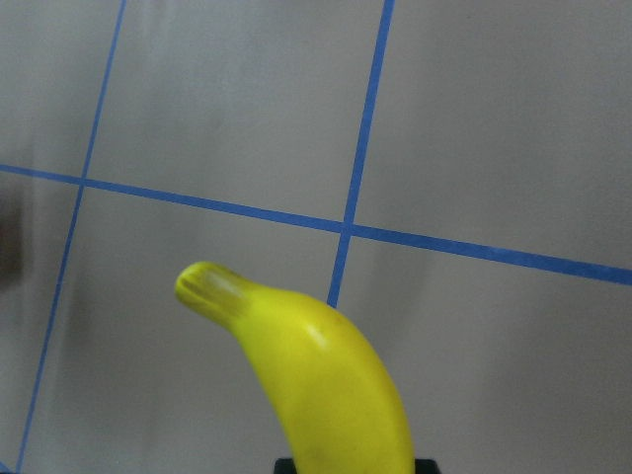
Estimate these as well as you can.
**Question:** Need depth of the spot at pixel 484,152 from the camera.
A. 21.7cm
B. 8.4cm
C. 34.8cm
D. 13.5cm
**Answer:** C

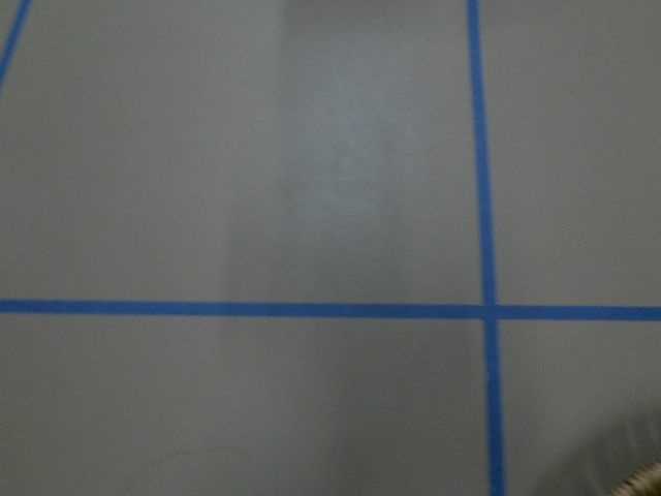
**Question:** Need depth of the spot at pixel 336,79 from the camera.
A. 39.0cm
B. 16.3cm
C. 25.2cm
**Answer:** A

